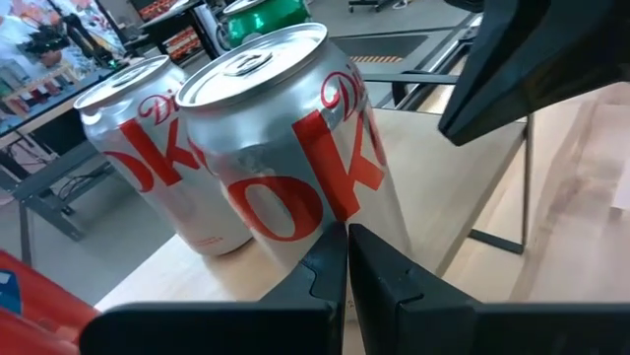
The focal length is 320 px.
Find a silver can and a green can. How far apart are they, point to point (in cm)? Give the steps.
Silver can: pixel (274, 104), depth ≈ 9.3 cm
Green can: pixel (257, 16), depth ≈ 21.9 cm
Offset across the image ≈ 9.5 cm
Depth offset = 21.9 - 9.3 = 12.6 cm
Straight-line distance = √(offset across the image² + depth offset²) = √(9.5² + 12.6²) = 15.8 cm
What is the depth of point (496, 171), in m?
0.191
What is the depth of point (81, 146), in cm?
250.4
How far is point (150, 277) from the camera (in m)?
0.231
